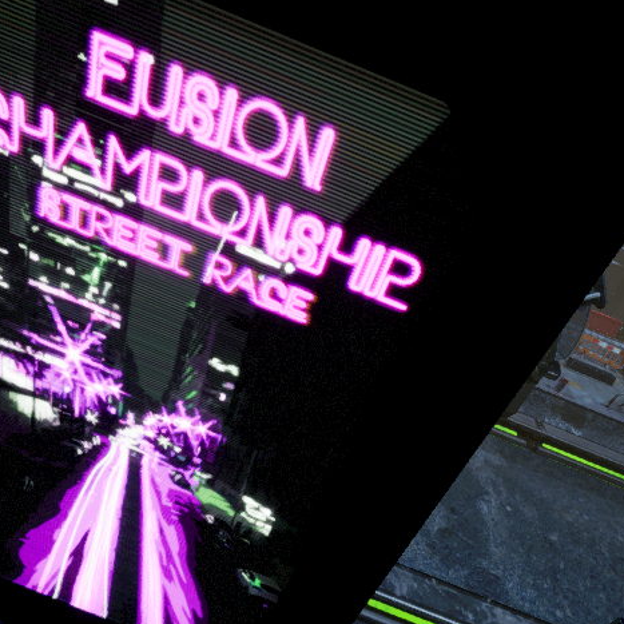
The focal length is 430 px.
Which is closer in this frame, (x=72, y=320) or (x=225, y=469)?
(x=72, y=320)

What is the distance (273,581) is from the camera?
1.77 m

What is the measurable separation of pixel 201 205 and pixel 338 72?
48cm

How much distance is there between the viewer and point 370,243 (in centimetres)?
113

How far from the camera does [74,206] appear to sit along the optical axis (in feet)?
4.18

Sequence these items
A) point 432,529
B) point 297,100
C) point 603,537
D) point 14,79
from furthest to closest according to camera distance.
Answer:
1. point 603,537
2. point 432,529
3. point 14,79
4. point 297,100

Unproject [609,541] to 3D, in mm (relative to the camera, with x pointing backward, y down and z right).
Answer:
(-9860, 5675, 7352)

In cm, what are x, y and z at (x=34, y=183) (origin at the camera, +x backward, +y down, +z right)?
(-127, -36, -78)

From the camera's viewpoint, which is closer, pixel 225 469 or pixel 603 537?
pixel 225 469

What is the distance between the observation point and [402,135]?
1.02 meters

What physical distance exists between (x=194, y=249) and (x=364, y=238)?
48cm

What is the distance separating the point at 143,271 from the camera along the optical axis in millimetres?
1309

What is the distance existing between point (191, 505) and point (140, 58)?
1500 millimetres

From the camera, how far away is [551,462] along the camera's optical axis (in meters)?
12.0

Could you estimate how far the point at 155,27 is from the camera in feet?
3.45

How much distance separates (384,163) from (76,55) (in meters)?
0.79

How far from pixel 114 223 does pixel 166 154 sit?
27 centimetres

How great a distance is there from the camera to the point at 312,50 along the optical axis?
39.2 inches

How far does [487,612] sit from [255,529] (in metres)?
6.93

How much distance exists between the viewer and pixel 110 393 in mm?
1529

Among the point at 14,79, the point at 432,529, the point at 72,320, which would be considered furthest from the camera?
the point at 432,529

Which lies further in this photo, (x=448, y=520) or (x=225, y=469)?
(x=448, y=520)

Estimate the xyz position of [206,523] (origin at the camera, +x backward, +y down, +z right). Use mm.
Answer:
(-1704, 858, -427)
